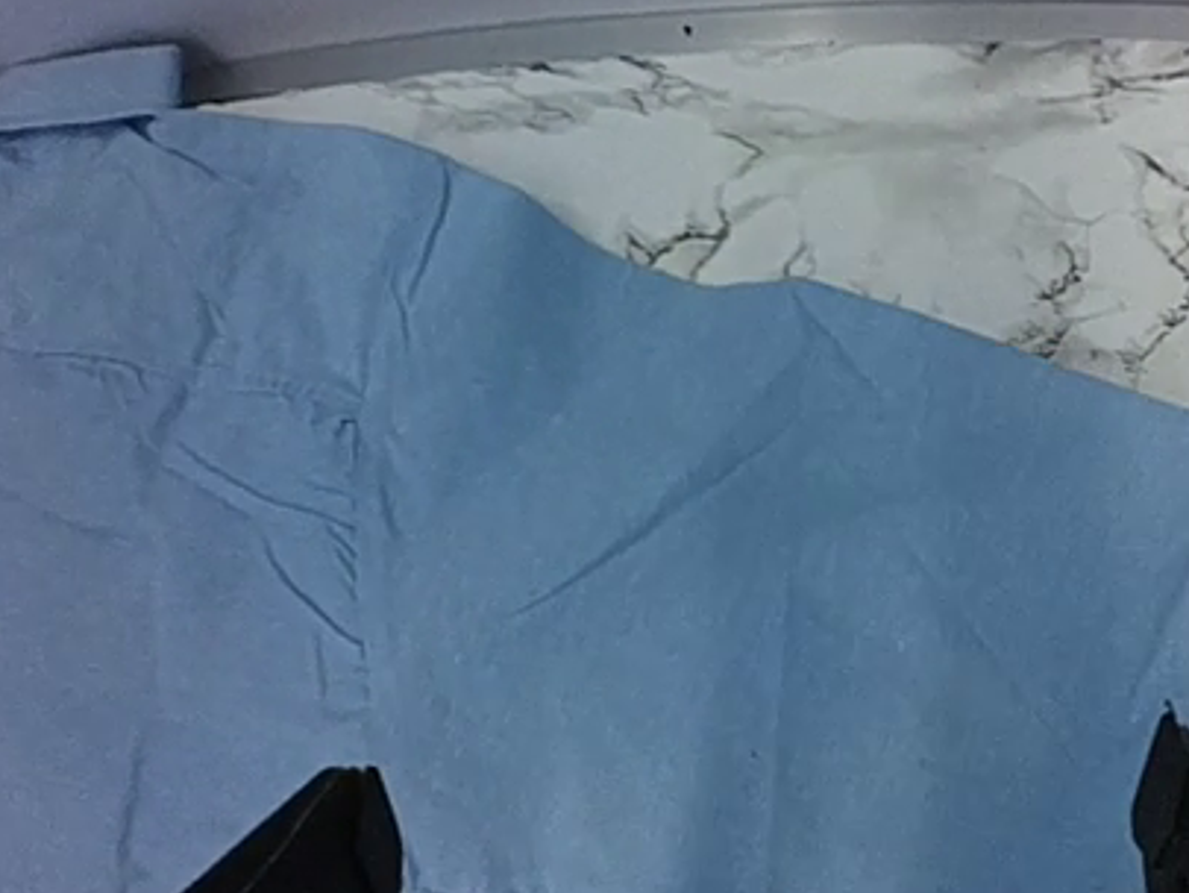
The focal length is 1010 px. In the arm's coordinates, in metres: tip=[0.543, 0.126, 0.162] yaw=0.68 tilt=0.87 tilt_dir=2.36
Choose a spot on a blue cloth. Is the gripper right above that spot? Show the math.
Blue cloth: pixel (755, 624)
Spot straight below the gripper: (829, 770)
Offset right in the picture ≈ -0.018 m
Offset up in the picture ≈ 0.039 m
Picture right, in the arm's axes = (cos(yaw), sin(yaw)) = (cos(0.68), sin(0.68)) = (0.778, 0.629)
Picture up, in the arm's axes = (-sin(yaw), cos(yaw)) = (-0.629, 0.778)
Move = offset right · picture right + offset up · picture up = -0.018 · (0.778, 0.629) + 0.039 · (-0.629, 0.778) = (-0.039, 0.019) m
Goal = tip + move = (0.543, 0.126) + (-0.039, 0.019) = (0.504, 0.145) m
Length of the move = √((-0.039)² + 0.019²) = 0.043 m
Lined up (within 0.02 m)? 0.043 ≥ 0.02, so no
